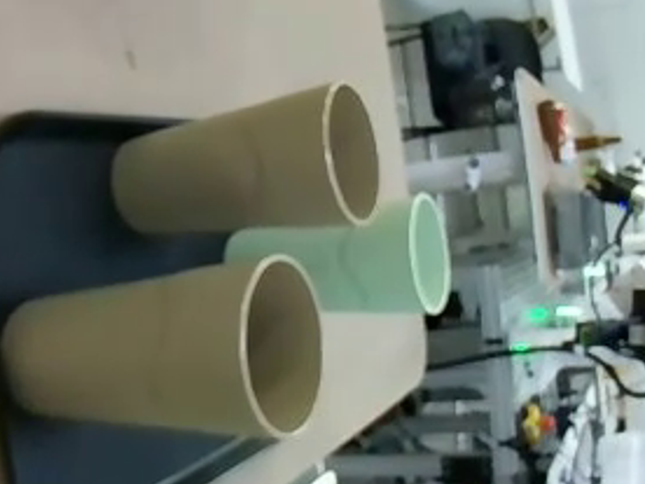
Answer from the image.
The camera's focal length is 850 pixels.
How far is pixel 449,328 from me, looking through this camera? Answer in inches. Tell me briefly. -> Measured from the camera, pixel 449,328 is 100.0in away.
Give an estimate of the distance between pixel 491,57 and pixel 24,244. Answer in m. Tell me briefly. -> From pixel 491,57 to pixel 24,244 it is 2.866m.
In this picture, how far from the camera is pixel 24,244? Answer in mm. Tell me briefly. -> Pixel 24,244 lies at roughly 458mm from the camera.
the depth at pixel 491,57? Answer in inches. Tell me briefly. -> From the viewpoint of this photo, pixel 491,57 is 122.8in away.
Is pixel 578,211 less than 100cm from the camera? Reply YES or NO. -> NO
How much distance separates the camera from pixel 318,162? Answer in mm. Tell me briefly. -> Pixel 318,162 has a depth from the camera of 464mm.
